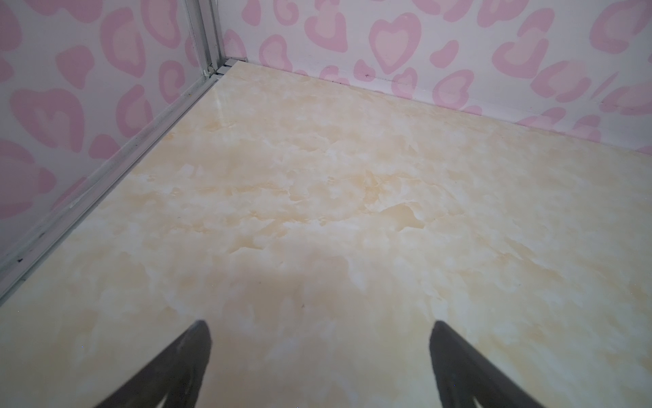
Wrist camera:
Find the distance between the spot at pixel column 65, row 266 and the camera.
It's about 6.4 inches away.
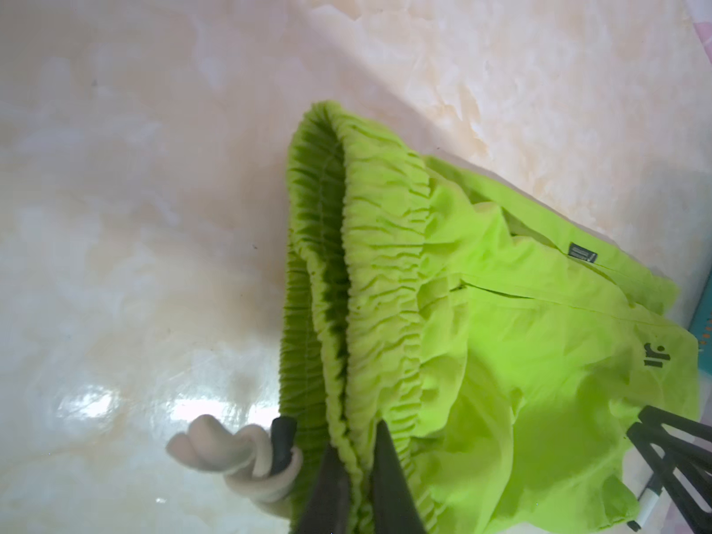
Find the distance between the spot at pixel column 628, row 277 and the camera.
It's about 13.0 inches away.
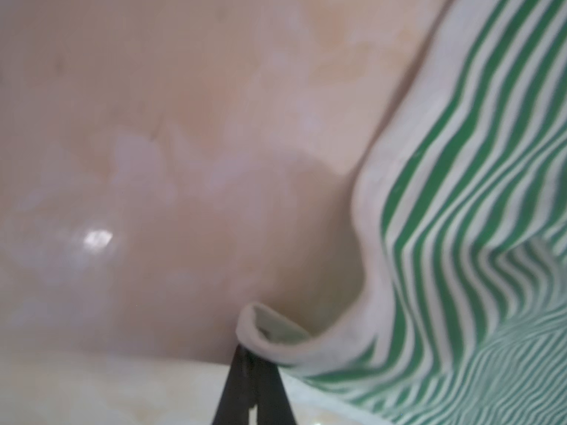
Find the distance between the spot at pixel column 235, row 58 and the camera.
It's about 2.4 inches away.
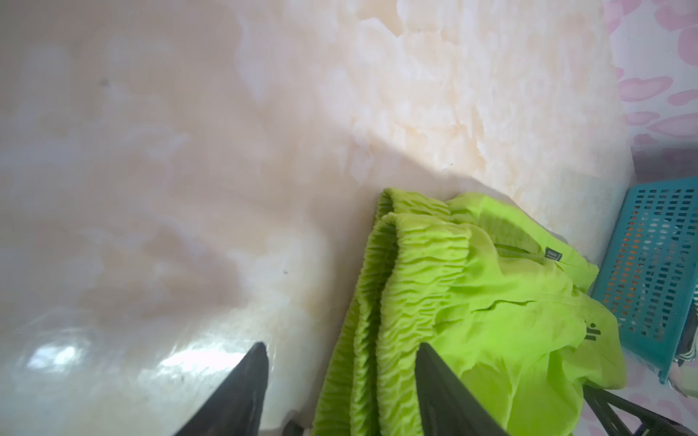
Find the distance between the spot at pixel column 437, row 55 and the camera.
It's about 5.9 inches away.
